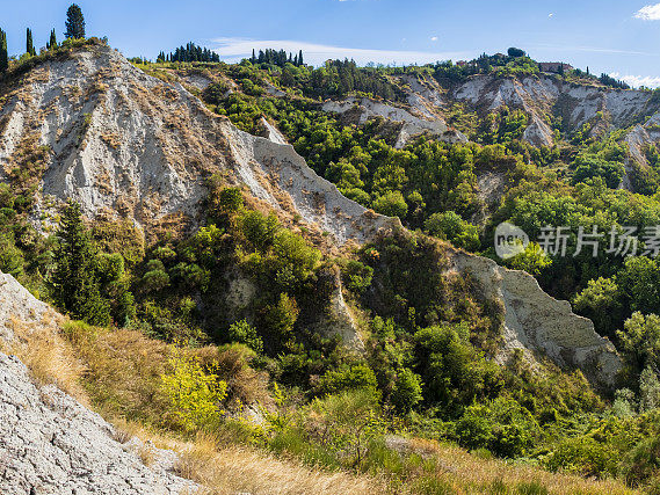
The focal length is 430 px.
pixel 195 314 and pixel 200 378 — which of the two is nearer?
pixel 200 378

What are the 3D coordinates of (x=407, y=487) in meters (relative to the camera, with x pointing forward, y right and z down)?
(7.47, 1.27, 4.02)

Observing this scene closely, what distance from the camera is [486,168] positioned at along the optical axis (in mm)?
53943

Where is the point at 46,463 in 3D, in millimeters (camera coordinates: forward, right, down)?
(4977, -3458, 2633)

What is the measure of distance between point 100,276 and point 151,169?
39.0ft

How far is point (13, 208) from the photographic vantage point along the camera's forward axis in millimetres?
25219

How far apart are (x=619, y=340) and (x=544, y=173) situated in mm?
30464

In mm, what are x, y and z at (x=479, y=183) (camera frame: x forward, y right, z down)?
(52755, 17397, -7573)

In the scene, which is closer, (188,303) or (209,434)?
(209,434)

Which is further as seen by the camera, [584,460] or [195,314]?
[195,314]

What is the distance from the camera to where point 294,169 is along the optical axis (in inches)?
1470

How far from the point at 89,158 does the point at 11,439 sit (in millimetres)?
29540

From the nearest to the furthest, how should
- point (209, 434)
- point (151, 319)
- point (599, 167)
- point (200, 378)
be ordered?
1. point (209, 434)
2. point (200, 378)
3. point (151, 319)
4. point (599, 167)

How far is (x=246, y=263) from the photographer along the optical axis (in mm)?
26035

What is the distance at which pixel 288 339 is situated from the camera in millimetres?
24817

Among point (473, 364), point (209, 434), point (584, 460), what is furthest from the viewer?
point (473, 364)

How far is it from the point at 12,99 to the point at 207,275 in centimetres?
2387

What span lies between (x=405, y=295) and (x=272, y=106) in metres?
38.3

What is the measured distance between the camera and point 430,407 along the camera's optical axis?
83.2 feet

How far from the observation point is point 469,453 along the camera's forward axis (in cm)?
1619

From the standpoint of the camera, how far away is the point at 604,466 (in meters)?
16.2

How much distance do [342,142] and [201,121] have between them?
22.5 meters

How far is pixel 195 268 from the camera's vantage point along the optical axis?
25.3m
